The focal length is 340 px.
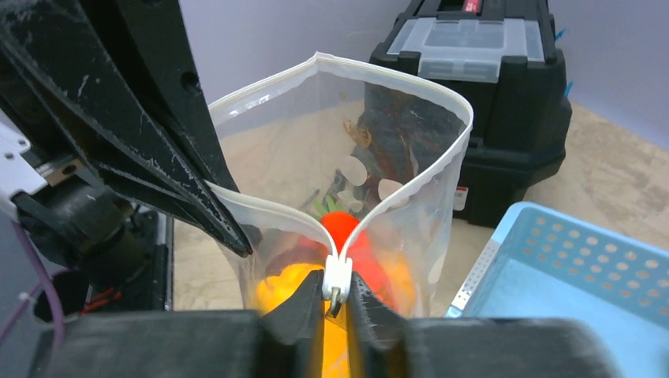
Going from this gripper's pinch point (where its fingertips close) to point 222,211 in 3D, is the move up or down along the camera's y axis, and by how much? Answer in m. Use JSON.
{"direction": "up", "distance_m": 0.028}

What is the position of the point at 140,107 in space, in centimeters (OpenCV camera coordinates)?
(-7.3, -3.1, 12.4)

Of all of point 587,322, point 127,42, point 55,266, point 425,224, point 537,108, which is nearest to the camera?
point 127,42

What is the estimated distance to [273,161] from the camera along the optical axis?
0.232 meters

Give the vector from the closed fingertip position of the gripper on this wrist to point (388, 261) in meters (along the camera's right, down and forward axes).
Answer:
(0.026, -0.002, 0.027)

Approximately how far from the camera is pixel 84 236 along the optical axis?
0.325 meters

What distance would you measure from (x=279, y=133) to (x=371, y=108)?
6.3 cm

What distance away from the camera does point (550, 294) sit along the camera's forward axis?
0.349 m

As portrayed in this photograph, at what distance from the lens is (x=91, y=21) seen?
4.23 inches

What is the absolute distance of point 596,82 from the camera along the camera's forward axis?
581 millimetres

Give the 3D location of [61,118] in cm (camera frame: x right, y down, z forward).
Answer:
(-10.5, -2.8, 12.7)

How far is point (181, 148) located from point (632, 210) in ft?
1.691

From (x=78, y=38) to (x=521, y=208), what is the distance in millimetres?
347

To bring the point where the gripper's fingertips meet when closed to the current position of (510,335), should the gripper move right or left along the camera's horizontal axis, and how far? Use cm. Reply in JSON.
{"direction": "right", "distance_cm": 1.8}

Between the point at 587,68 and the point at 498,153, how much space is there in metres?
0.411

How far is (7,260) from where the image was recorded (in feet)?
1.499

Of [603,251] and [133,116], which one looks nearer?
[133,116]

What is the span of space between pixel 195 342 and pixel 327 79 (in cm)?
21.6

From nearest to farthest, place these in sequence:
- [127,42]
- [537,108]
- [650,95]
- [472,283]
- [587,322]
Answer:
[127,42] → [472,283] → [537,108] → [587,322] → [650,95]

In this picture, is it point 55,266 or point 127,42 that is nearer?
point 127,42

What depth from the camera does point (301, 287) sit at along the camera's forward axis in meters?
0.116

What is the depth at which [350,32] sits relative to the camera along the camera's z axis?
2.038ft

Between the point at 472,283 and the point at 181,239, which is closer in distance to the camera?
the point at 472,283

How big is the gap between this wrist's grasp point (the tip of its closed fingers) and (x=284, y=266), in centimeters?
3.1

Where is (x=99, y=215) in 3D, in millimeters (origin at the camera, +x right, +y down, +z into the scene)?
(-240, 22, 337)

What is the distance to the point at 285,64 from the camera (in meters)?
0.621
